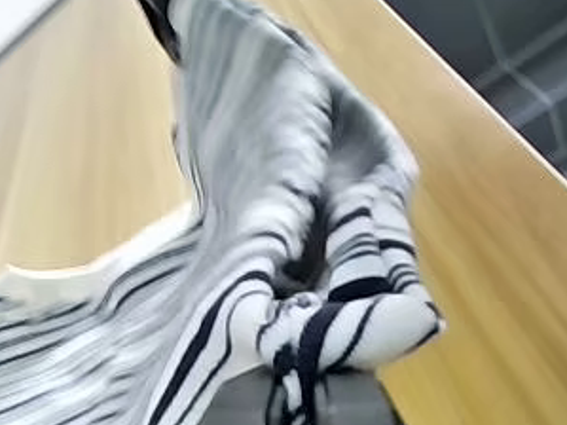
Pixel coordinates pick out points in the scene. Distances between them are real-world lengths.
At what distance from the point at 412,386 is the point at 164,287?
122 mm

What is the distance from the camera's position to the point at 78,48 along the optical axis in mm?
618

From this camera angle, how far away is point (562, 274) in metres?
0.16

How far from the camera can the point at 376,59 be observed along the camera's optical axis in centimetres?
29.0

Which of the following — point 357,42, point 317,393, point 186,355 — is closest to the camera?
point 317,393

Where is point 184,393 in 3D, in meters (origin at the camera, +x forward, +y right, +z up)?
(0.118, -0.021, -0.039)

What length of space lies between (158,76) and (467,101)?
0.876 feet

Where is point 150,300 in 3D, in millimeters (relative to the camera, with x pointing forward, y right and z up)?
(241, -56, -38)

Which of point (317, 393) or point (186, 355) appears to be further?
point (186, 355)

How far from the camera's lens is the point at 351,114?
0.14 m

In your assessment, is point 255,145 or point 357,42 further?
point 357,42

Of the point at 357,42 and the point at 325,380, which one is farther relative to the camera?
the point at 357,42

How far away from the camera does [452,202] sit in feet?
0.67

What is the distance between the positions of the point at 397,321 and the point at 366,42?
0.24 metres

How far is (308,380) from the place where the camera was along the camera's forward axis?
80 millimetres

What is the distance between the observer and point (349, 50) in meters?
0.31

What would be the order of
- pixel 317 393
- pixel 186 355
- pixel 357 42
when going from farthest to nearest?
pixel 357 42 > pixel 186 355 > pixel 317 393

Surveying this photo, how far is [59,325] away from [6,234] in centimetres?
18.9

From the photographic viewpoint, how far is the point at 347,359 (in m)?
0.08

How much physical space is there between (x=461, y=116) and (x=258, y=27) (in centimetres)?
10.1

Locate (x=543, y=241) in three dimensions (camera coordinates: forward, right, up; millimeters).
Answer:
(173, 79, -9)

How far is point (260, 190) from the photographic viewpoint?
127 mm

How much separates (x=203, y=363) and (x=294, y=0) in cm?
31.8
